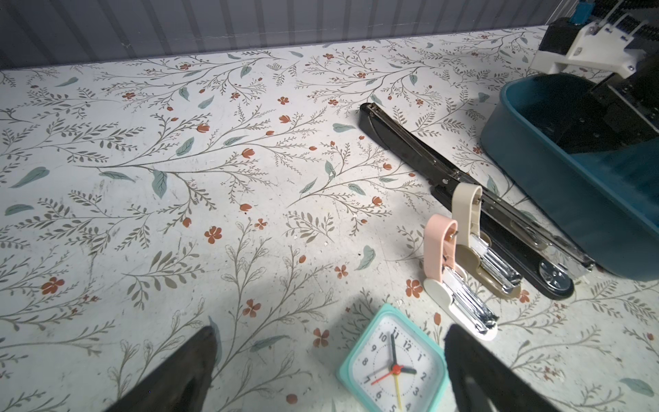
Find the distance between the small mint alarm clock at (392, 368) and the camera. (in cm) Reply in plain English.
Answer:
In this image, the depth of the small mint alarm clock at (392, 368) is roughly 15.8 centimetres.
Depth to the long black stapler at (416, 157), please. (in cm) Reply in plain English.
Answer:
The long black stapler at (416, 157) has a depth from the camera of 27.2 centimetres.
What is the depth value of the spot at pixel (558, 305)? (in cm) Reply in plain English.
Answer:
The spot at pixel (558, 305) lies at roughly 21.8 centimetres from the camera.
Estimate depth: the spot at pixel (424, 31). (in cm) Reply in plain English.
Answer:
The camera is separated from the spot at pixel (424, 31) by 53.6 centimetres.
